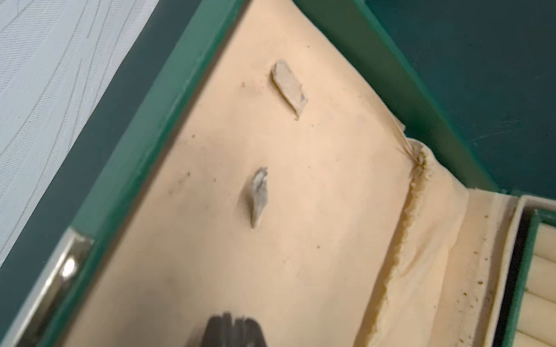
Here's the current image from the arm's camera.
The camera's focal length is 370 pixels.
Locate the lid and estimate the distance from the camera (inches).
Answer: <313, 182>, 5 in
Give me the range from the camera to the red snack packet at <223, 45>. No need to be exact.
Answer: I can't find the red snack packet in this picture.
